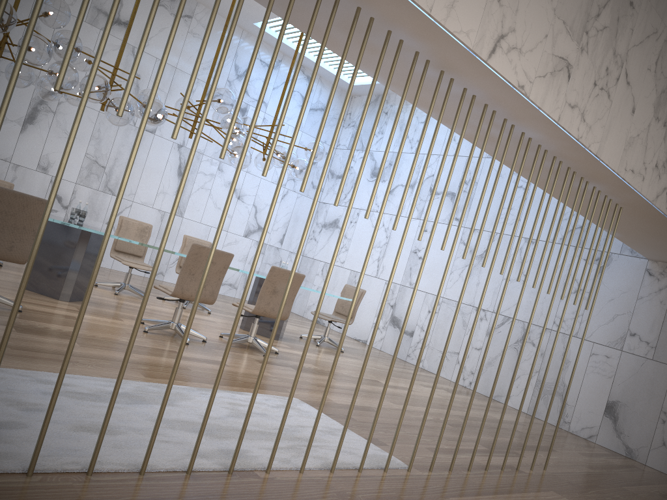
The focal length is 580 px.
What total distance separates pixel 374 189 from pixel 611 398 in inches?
232

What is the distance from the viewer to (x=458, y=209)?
10.0m

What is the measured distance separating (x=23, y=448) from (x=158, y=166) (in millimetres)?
8447

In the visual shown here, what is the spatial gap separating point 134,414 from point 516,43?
306 centimetres

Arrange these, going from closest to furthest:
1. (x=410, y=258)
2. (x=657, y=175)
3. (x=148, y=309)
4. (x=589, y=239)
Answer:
(x=657, y=175)
(x=148, y=309)
(x=589, y=239)
(x=410, y=258)

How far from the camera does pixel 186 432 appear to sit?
128 inches

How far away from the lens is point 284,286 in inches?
256

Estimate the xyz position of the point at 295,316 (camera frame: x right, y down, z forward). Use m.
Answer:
(-0.78, 1.37, 11.86)

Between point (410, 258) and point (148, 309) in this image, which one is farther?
point (410, 258)

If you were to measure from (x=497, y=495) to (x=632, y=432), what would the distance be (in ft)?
13.8

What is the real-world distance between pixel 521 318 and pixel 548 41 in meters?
5.79

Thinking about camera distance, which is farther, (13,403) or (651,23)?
(651,23)

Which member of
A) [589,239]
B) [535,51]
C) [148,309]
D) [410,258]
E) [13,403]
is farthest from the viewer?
[410,258]

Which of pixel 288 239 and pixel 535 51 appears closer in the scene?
pixel 535 51

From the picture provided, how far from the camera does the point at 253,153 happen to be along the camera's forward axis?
11.6 meters

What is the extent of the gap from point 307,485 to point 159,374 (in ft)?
5.75

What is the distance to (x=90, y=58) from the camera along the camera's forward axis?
6.51m

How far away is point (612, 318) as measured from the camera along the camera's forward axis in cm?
771

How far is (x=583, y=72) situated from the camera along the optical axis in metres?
3.89

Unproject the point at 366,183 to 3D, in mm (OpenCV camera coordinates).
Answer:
(677, -1375, 11894)

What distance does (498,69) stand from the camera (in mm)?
3305

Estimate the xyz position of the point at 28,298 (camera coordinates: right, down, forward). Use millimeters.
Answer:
(-2960, 471, 5604)

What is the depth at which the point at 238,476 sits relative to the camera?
115 inches
